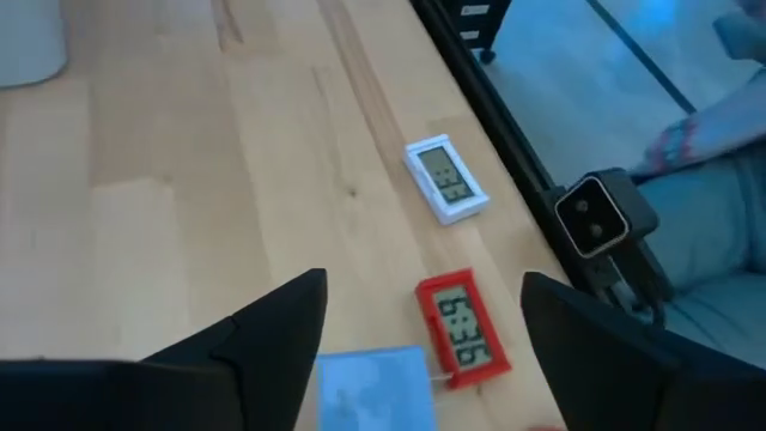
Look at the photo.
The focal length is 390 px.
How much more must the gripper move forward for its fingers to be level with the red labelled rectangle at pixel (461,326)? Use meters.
0.093 m.
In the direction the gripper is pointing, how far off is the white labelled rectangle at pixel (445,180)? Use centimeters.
16.9 cm.
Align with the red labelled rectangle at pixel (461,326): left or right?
Right.
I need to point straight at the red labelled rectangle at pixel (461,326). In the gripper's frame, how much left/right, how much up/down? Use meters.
Right 0.033 m, down 0.079 m.
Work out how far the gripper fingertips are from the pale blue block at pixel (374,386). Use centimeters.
10.1 cm.
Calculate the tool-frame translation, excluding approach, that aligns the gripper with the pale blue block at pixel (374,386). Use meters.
Left 0.016 m, down 0.085 m.
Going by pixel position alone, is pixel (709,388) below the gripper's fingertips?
Yes.
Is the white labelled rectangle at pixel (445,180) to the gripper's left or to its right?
Right.
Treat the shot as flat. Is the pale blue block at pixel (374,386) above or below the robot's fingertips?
Below.
